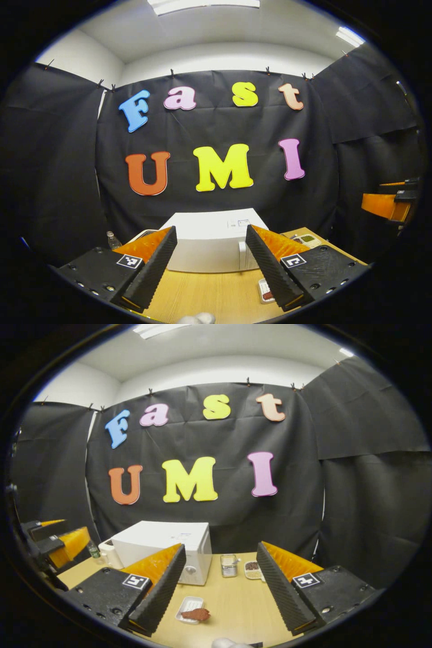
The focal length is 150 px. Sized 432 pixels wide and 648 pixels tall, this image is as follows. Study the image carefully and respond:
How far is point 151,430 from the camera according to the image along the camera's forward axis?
0.897 metres

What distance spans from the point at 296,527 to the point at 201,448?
89.0 cm

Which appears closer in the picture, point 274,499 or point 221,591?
point 221,591

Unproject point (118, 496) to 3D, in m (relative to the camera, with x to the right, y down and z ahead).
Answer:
(-0.747, 0.083, 0.917)

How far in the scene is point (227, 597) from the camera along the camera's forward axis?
0.400 meters

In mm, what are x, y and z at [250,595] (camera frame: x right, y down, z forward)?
(136, 491, 394)

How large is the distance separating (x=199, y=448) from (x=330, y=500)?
0.965 m

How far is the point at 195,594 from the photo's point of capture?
424 mm

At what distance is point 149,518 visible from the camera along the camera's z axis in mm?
921

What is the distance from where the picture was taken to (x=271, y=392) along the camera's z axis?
31.62 inches

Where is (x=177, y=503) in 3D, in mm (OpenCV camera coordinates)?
(-252, 129, 922)

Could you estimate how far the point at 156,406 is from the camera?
87.6cm

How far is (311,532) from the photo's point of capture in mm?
827

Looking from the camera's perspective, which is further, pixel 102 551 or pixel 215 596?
pixel 102 551

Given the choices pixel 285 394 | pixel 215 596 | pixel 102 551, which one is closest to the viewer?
pixel 215 596

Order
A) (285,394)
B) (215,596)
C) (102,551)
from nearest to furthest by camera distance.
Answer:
(215,596), (102,551), (285,394)

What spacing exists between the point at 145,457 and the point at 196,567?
843 millimetres

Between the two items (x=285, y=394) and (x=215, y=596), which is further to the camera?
(x=285, y=394)

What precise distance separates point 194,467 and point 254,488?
40.9 cm

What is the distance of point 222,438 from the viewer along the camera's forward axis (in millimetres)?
890

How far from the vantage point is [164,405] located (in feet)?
2.875

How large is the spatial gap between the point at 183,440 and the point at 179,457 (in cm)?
13.2

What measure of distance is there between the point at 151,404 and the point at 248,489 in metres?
1.039
